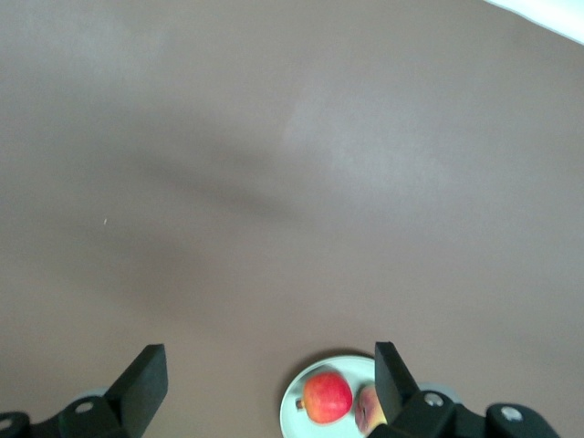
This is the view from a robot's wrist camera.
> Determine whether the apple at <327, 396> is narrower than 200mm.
yes
